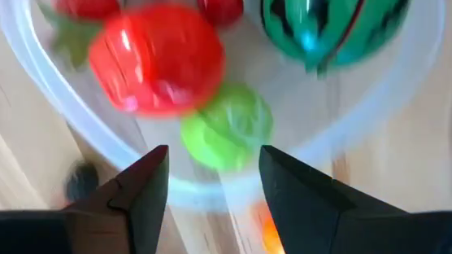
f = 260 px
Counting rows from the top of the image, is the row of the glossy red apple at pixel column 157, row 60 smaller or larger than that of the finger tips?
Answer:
The row number is smaller for the glossy red apple at pixel column 157, row 60.
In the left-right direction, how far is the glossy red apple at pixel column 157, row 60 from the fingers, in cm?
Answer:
Approximately 2.6 cm to the left.
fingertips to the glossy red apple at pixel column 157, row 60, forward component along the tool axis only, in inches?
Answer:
0.4 in forward.
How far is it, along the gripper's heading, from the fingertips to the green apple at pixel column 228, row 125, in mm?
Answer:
It's 33 mm.
